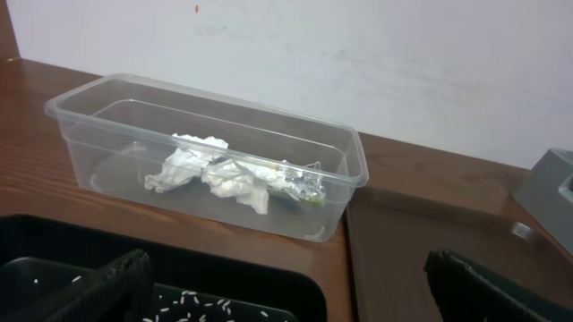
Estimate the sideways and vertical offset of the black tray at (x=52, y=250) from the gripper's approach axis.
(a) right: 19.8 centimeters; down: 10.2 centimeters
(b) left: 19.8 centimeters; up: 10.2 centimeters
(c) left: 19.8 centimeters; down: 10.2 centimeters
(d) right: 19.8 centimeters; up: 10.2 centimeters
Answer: (c) left: 19.8 centimeters; down: 10.2 centimeters
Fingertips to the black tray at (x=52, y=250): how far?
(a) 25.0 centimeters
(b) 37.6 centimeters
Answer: (a) 25.0 centimeters
